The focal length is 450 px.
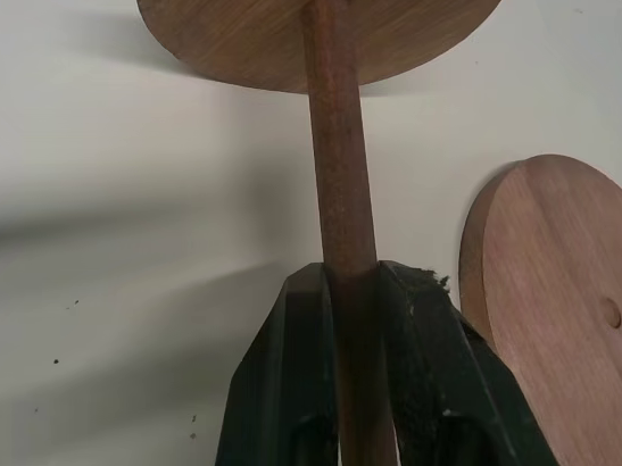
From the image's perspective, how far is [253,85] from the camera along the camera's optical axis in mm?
147

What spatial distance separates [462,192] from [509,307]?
51 mm

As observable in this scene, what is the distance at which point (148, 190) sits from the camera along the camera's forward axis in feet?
0.41

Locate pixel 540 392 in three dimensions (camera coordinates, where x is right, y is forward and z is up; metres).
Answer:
(0.076, 0.147, -0.053)

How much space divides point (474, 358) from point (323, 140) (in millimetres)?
55

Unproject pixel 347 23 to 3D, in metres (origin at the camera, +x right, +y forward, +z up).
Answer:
(0.009, 0.106, 0.050)

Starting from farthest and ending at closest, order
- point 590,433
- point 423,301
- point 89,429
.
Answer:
point 590,433, point 89,429, point 423,301

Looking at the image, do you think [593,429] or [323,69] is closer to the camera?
[323,69]

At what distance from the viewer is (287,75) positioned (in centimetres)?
14.3

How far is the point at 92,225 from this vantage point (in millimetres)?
115

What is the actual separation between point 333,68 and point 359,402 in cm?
7.2

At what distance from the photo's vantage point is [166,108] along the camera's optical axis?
13.5cm

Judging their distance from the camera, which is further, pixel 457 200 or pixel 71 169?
pixel 457 200

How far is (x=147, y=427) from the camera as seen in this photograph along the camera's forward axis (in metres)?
0.10

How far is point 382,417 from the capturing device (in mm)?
86

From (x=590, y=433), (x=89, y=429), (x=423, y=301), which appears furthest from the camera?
(x=590, y=433)

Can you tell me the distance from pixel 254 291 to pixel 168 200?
3.5 cm

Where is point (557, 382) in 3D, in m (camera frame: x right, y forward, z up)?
(0.085, 0.152, -0.052)

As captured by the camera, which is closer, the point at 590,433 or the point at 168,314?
the point at 168,314

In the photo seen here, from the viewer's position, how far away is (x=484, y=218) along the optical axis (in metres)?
0.16

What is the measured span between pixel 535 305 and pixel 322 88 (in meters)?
0.11

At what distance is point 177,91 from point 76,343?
0.258ft

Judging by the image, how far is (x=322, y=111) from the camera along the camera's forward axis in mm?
100
